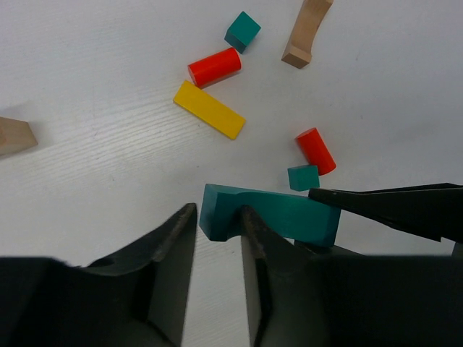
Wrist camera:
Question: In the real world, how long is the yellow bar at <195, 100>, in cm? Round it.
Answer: 7 centimeters.

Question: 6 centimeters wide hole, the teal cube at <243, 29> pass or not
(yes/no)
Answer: Yes.

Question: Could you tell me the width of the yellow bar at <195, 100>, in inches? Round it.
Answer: 1 inch.

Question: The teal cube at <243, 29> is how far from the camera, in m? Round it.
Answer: 0.28 meters.

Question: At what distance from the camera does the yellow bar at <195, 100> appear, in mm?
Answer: 287 millimeters.

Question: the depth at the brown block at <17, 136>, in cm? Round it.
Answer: 25 centimeters.

